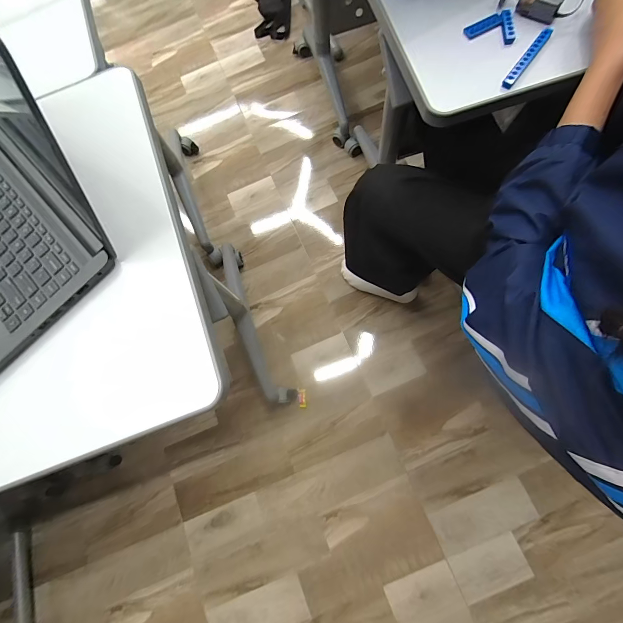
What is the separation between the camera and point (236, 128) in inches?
45.47

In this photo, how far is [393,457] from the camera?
34.60 inches

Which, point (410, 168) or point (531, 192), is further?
point (410, 168)

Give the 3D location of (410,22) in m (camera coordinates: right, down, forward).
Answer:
(0.129, -0.376, 0.411)

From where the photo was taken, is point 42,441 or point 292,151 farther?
point 292,151

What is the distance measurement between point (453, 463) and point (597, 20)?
0.904 metres

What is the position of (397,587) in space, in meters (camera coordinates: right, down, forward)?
(0.210, 0.675, 0.839)

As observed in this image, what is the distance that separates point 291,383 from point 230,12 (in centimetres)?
145.2

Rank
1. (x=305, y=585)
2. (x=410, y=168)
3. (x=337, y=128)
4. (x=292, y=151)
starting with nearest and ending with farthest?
(x=410, y=168)
(x=305, y=585)
(x=337, y=128)
(x=292, y=151)

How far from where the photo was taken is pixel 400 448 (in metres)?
0.884

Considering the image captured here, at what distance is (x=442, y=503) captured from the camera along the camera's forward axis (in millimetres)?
874

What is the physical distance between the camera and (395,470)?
86.9 centimetres

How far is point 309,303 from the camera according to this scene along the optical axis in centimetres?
99.1

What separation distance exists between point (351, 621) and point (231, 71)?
1738 mm

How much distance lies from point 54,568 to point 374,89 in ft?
5.596

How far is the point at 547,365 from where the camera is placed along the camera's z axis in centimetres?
29.1

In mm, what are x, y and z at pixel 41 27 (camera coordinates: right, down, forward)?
(-448, -474, 521)

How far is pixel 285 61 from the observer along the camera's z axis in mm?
1176

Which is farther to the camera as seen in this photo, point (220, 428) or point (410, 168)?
point (220, 428)

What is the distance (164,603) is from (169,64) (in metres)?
1.729

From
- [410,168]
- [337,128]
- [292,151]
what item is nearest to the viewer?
[410,168]

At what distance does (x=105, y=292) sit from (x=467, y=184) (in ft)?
1.750

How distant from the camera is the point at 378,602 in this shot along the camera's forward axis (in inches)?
32.83
